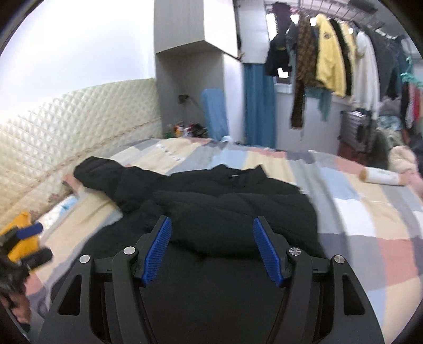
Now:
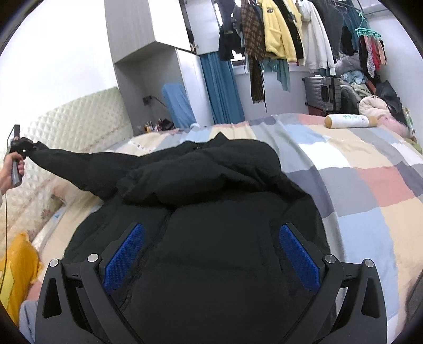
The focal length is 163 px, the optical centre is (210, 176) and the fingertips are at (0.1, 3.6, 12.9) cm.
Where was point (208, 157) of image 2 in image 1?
[254, 211]
